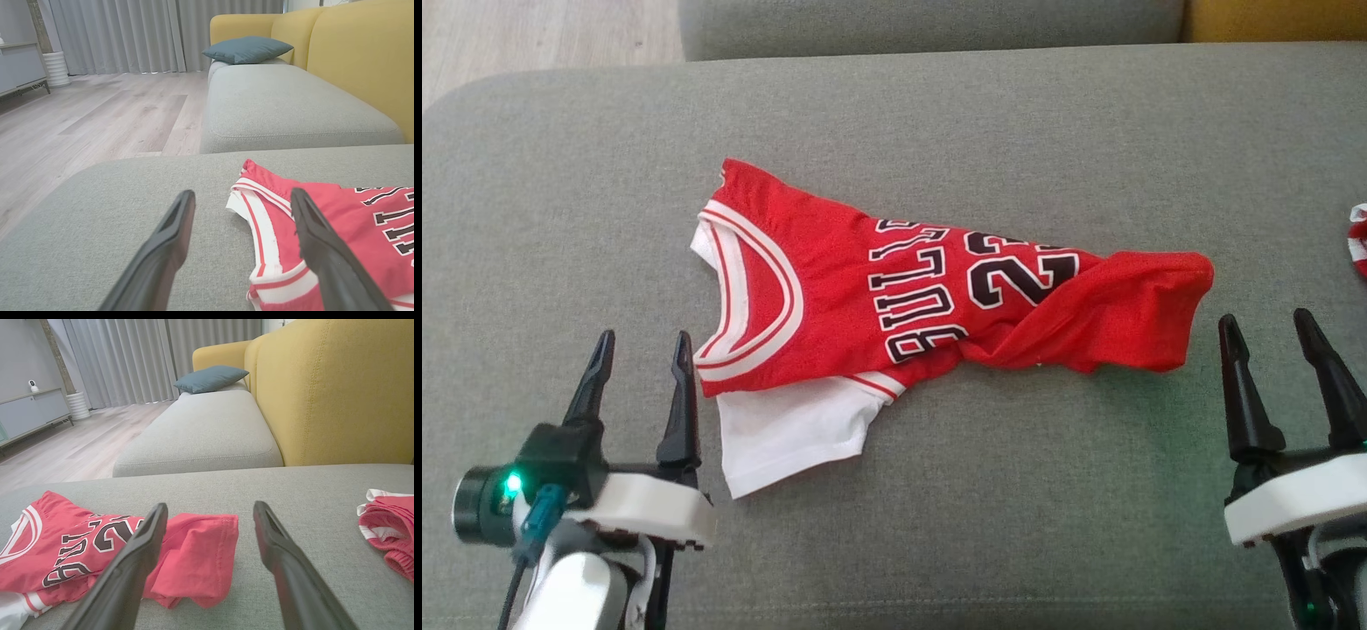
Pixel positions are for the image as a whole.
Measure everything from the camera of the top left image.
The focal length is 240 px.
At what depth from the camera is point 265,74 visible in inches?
44.76

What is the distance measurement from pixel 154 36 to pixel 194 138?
2.581 m

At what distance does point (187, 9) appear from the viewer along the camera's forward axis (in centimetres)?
332.3

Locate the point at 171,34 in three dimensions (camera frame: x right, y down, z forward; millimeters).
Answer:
(-455, -1601, 3444)

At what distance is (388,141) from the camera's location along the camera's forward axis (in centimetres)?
58.3

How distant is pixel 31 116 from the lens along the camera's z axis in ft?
6.850

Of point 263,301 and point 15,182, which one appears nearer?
point 263,301

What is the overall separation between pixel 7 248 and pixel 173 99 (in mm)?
2059

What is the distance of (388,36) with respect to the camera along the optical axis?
2.351ft

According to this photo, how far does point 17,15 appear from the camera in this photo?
283.0 cm

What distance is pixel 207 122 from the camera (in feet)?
2.427

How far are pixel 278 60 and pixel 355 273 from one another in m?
1.881

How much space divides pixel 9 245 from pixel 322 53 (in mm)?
1418

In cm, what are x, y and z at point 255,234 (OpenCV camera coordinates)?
(4.8, 7.9, 23.2)

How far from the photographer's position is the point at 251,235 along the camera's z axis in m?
0.250

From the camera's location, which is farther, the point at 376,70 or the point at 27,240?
the point at 376,70

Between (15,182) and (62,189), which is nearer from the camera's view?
(62,189)
